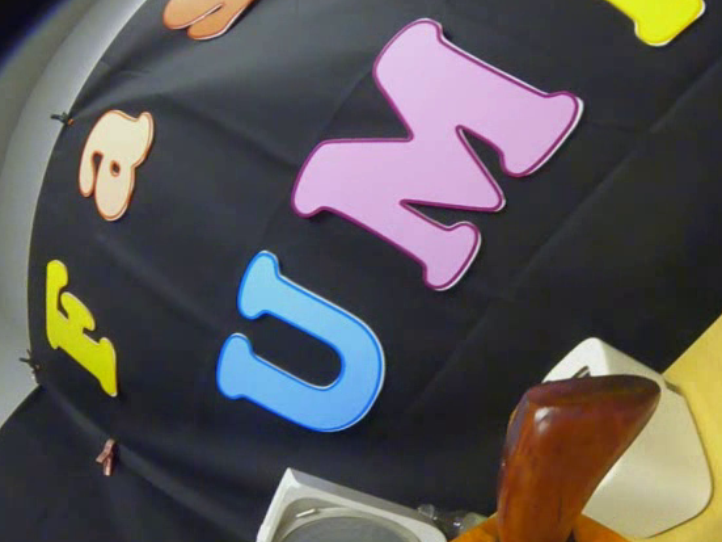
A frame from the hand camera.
Operator: Please give distance of point column 273, row 122 from point column 434, row 457. In cm, please. Leave out the unit.
Robot: 72.6
Operator: Please tell me the depth of point column 336, row 295 as seen from the camera. In cm, please. Leave out the unit.
Robot: 68.9
Operator: Measure the straight-line distance from point column 350, row 285 to point column 406, row 473. In cm, please. Leave out the unit.
Robot: 43.9
Operator: Could you estimate how far point column 434, row 457 is from the camera (cm)? Leave out the unit.
Robot: 73.2
Operator: Which lies at the greater depth: point column 273, row 122 or point column 406, row 473?
Robot: point column 406, row 473
Operator: What's the depth to point column 357, row 400 (cm)? Leave out the unit.
Robot: 73.2
Operator: Using depth, how far is point column 336, row 295 from point column 357, row 400 (cm)? Leave out the unit.
Robot: 22.0
